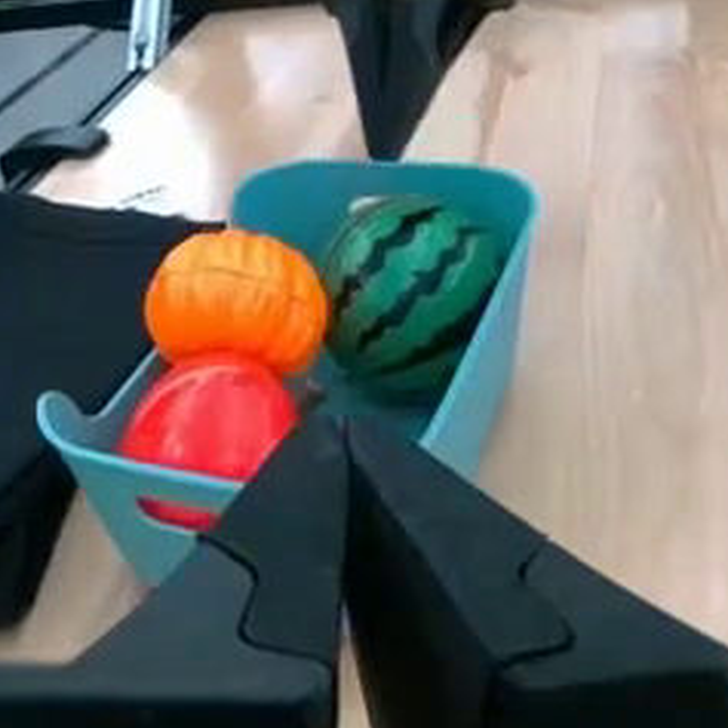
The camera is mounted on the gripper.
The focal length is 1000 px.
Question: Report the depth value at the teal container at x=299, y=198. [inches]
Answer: Depth: 13 inches.

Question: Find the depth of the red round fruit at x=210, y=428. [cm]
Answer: 24 centimetres or so.

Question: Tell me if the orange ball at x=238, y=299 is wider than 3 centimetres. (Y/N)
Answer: Y

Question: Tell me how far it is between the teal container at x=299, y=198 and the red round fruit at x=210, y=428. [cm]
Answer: Estimated: 12 centimetres.

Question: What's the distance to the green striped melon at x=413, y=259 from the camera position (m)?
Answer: 0.29 metres from the camera.

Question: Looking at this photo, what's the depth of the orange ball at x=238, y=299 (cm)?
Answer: Estimated at 26 centimetres.

